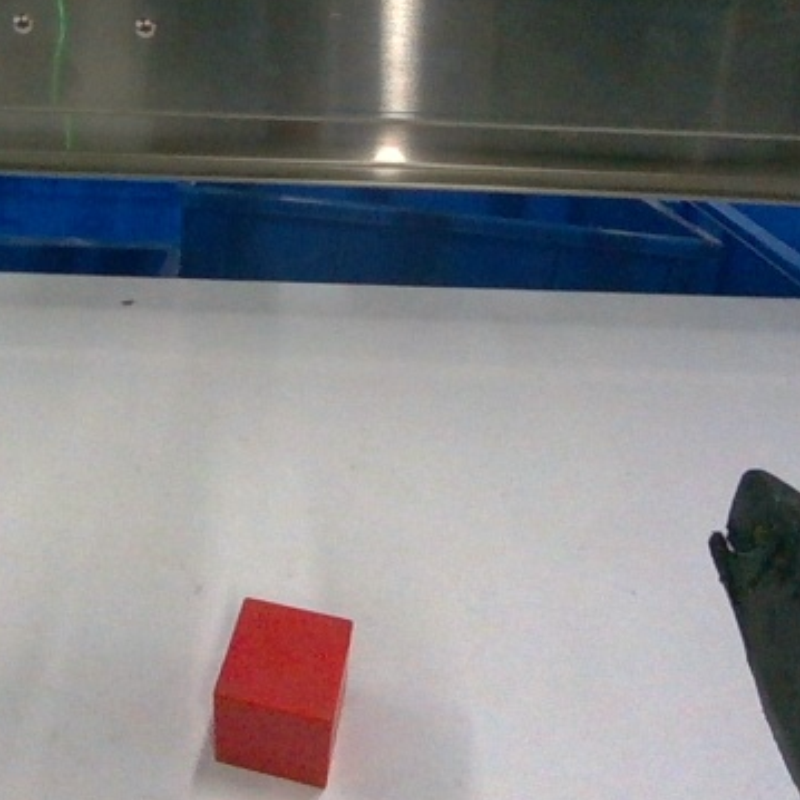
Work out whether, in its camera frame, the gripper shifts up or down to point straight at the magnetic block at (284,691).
down
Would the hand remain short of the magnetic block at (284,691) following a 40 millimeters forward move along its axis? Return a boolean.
true
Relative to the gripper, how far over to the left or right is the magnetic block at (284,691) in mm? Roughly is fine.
left by 8 millimeters
